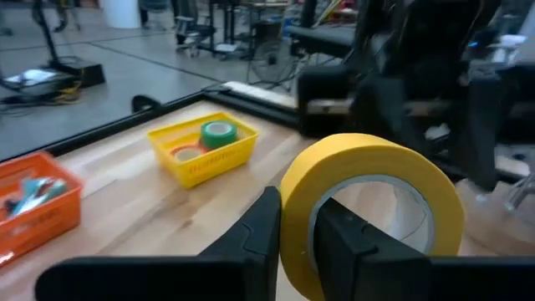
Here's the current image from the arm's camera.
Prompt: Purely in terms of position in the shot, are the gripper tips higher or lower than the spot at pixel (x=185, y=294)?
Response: The gripper tips are higher in the shot.

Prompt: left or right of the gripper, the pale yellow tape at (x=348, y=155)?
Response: I'd say right.

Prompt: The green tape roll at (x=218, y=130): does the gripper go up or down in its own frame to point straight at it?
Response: It's down.

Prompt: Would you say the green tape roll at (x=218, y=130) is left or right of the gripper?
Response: Going by the photo, left.

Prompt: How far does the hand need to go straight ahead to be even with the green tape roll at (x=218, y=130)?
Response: 35 centimeters forward.

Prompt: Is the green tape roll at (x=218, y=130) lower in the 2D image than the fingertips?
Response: No.

